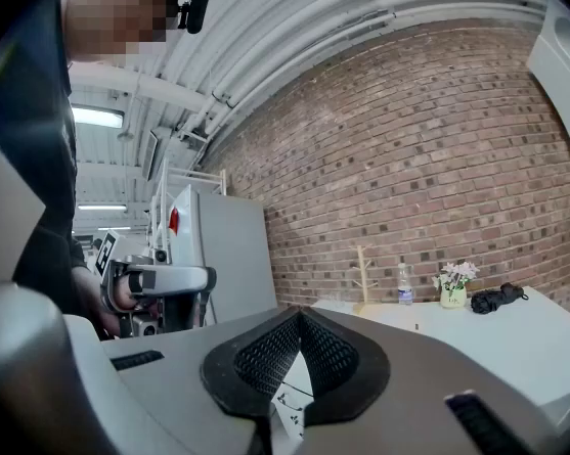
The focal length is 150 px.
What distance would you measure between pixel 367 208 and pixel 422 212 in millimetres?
277

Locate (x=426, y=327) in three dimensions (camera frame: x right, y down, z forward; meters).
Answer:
(0.522, 0.381, 0.378)

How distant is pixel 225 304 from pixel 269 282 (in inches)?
14.58

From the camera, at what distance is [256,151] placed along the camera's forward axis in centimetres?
135.0

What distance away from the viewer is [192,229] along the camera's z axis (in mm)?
738

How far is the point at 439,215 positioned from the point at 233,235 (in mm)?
1123

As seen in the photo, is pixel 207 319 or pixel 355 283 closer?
pixel 207 319

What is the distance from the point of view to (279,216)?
45.86 inches

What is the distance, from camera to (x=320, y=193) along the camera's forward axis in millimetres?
938

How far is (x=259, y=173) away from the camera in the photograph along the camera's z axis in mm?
1317

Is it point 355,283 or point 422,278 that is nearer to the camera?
point 422,278

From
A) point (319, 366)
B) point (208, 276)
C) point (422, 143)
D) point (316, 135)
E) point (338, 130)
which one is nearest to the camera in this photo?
point (319, 366)

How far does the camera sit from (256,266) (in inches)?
40.64

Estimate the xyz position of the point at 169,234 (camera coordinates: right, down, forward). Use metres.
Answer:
(-0.843, 0.049, 0.997)

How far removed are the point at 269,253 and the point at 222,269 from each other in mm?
469

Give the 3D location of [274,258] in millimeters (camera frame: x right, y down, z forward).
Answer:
(-82, 242, 1205)

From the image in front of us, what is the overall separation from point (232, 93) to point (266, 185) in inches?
37.59

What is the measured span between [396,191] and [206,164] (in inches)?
94.81

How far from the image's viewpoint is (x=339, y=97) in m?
0.822

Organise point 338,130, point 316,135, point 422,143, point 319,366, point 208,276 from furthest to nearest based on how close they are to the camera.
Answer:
point 316,135, point 338,130, point 422,143, point 208,276, point 319,366

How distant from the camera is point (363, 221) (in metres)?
0.770

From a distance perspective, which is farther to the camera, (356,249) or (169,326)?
(356,249)

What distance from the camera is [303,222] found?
1025mm
